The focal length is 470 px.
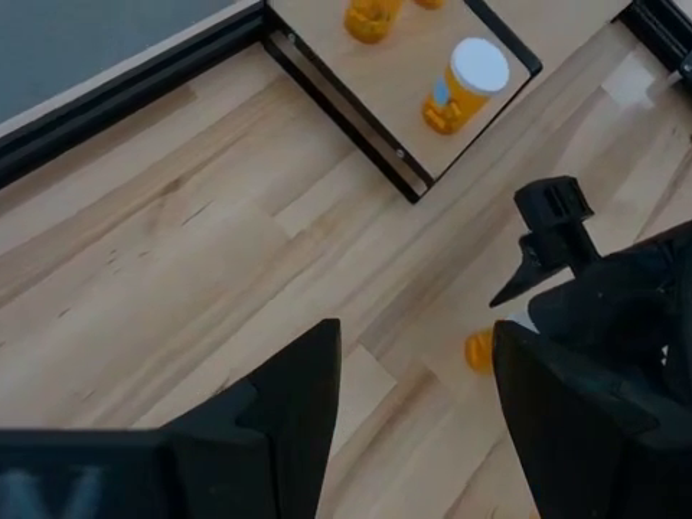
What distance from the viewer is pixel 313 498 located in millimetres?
81

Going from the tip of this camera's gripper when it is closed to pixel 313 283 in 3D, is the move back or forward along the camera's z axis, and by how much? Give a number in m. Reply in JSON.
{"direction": "forward", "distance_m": 0.260}

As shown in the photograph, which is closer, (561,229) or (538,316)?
(538,316)

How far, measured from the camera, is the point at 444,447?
0.356 m

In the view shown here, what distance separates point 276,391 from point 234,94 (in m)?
0.373

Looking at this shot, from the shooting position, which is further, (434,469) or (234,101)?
(234,101)

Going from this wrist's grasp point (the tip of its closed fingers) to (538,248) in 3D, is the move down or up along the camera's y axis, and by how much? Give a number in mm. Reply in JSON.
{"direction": "up", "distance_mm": 27}

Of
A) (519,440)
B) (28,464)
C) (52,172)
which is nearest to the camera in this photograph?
(28,464)

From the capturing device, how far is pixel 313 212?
386 mm

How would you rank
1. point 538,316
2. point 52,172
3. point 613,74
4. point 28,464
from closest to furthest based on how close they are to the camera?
point 28,464
point 538,316
point 52,172
point 613,74

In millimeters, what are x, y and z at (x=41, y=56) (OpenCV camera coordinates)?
(-225, -150, 363)

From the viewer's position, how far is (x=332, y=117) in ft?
1.354

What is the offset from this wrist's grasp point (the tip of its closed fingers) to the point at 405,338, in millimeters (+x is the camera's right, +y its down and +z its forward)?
(30, 43, 266)

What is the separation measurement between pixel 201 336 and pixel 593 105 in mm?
475

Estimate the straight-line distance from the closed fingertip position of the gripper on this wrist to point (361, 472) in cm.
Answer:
26.5

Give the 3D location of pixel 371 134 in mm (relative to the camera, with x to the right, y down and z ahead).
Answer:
(22, -105, 394)

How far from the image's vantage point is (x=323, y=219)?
0.386m

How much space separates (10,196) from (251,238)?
0.161m

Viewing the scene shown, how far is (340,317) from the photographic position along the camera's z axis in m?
0.366

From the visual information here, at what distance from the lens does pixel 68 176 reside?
348mm

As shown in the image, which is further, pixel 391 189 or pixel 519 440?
pixel 391 189

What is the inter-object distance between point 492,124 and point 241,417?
0.452m

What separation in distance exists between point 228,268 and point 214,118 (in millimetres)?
127

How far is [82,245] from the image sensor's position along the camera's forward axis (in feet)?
1.104

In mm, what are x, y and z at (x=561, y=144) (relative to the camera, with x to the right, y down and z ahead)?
(228, -121, 477)

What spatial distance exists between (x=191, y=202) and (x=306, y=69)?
14.7cm

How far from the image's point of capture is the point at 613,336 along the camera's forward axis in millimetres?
220
